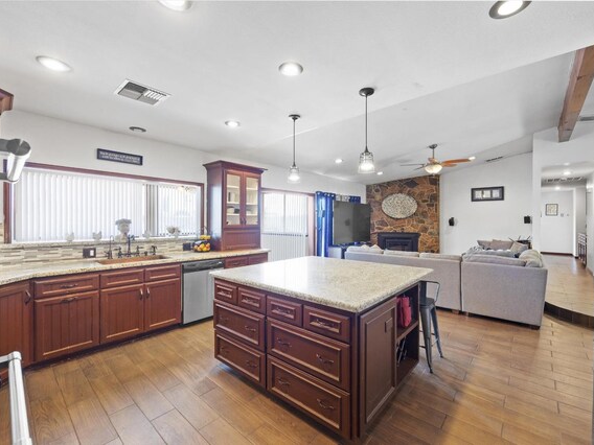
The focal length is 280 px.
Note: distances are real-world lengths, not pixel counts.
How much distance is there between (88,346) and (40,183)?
1.74 meters

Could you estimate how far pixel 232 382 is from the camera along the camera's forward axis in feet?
7.54

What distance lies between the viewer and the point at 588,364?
2.50 m

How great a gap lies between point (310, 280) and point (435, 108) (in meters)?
2.81

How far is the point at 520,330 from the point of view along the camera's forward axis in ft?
10.8

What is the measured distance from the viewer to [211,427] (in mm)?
1821

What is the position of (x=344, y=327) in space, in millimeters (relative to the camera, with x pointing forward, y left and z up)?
(1616, -277, -612)

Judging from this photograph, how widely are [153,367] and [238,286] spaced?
3.94 ft

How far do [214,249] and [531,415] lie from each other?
12.3ft

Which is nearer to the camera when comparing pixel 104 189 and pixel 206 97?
pixel 206 97

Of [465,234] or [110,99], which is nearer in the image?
[110,99]

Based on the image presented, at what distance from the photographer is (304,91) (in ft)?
7.76

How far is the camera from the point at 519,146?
5.87 m

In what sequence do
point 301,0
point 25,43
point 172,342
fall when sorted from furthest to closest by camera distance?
point 172,342 → point 25,43 → point 301,0

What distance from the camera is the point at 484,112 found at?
3.74m

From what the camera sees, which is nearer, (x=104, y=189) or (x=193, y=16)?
(x=193, y=16)

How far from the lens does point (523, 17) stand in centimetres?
150

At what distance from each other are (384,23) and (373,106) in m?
1.11

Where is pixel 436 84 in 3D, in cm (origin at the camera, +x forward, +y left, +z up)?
(222, -112, 111)

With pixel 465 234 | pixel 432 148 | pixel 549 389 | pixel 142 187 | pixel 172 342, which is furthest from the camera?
pixel 465 234

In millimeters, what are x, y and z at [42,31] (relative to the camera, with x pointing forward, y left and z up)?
(1626, 1471, 1103)

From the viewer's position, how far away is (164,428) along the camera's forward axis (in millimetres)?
1819

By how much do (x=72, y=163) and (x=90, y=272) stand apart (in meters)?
1.28
